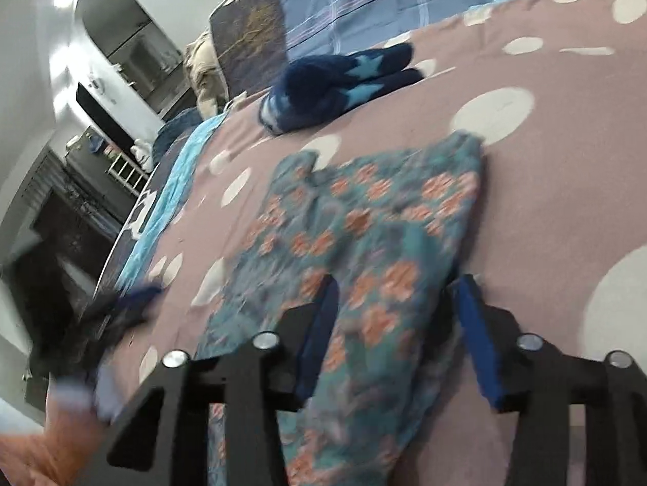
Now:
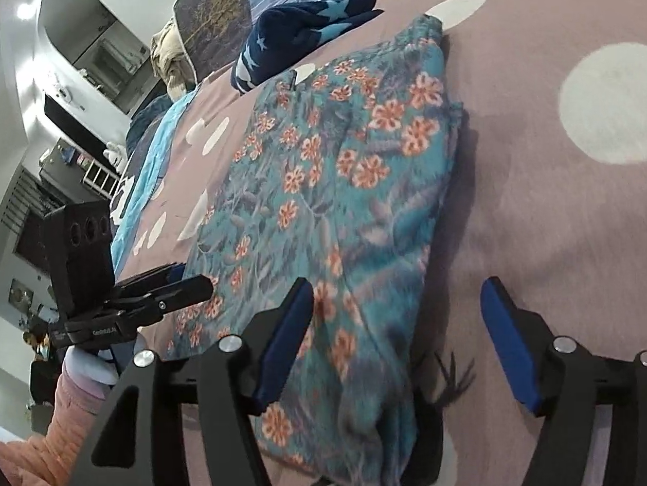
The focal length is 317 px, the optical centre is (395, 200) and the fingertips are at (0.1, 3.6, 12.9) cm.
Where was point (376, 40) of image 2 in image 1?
[405, 140]
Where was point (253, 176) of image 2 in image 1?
[261, 279]
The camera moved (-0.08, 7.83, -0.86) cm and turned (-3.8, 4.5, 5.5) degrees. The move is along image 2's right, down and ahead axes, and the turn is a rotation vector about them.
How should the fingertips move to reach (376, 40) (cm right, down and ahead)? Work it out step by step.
In image 1: (405, 140)
Lens distortion: too large to triangulate
Depth by eye ~ 27.3 cm
Right of the camera ~ -1.8 cm
Down from the camera ~ -15.1 cm
From the fingertips = (right, down, depth) - fingertips = (-1.8, -15.1, 27.3) - (0.1, 3.6, 12.9) = (-1.9, -18.7, 14.4) cm
Between the fingers? no
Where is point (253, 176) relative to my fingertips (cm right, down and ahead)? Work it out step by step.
In image 1: (261, 279)
Lens distortion: too large to triangulate
Depth by eye ~ 22.8 cm
Right of the camera ~ -11.0 cm
Down from the camera ~ -1.8 cm
From the fingertips = (right, down, depth) - fingertips = (-11.0, -1.8, 22.8) - (0.1, 3.6, 12.9) = (-11.1, -5.4, 9.9) cm
Between the fingers? no
